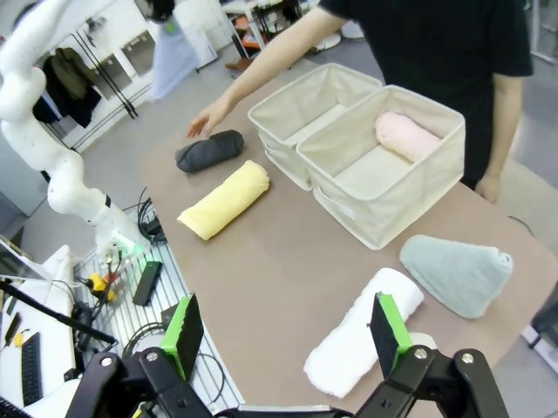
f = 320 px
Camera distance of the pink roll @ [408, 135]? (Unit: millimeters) around 614 mm
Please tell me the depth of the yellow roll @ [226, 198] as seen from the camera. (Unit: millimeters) around 712 mm
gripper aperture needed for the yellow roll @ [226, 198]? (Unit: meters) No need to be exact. around 0.08 m
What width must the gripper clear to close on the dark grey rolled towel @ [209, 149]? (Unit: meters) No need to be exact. around 0.08 m
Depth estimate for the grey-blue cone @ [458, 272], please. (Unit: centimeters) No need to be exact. around 37 cm
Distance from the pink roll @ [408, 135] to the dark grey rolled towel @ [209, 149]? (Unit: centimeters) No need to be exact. around 53 cm
